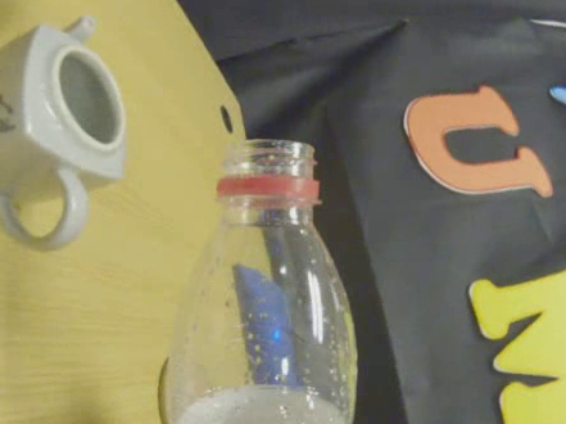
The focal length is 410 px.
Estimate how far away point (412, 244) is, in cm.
65.9
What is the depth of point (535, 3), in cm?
78.2
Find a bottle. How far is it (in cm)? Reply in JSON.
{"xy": [262, 352], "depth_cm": 10.6}
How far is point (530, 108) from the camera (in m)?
0.739
